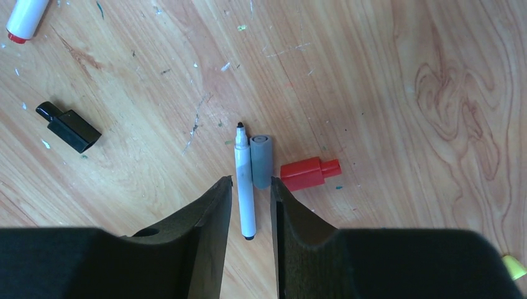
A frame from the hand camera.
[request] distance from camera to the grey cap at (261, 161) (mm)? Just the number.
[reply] 154
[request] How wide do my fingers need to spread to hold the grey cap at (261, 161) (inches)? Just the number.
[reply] 0.5
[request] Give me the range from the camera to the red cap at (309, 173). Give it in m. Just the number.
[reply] 0.150
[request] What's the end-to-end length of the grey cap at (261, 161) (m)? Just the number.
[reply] 0.033
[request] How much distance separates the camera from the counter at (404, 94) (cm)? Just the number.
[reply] 13.5
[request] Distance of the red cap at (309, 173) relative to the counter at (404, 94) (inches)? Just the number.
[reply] 2.5
